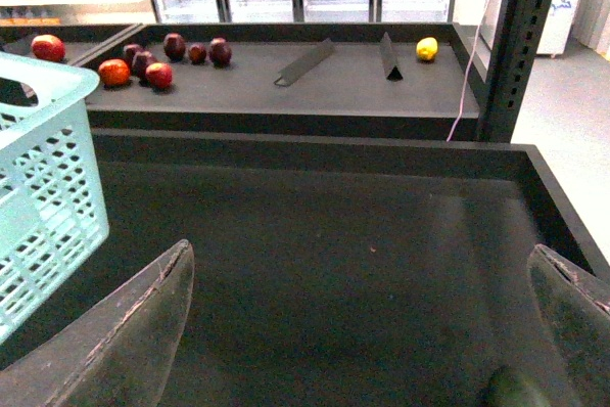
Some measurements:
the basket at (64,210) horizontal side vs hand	left
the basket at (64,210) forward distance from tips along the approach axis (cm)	22.4
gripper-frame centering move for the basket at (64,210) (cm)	left: 25.0 / down: 15.1
